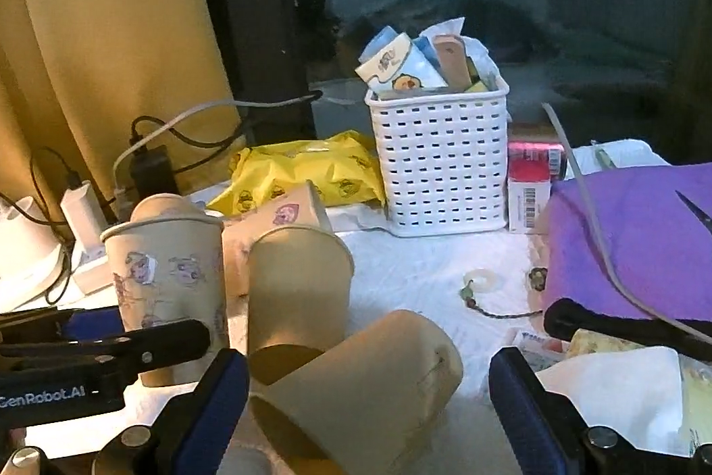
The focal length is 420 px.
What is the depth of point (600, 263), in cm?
23.9
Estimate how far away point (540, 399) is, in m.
0.086
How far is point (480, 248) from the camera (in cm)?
31.0
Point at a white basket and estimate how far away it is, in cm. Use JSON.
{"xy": [444, 142], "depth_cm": 28.9}
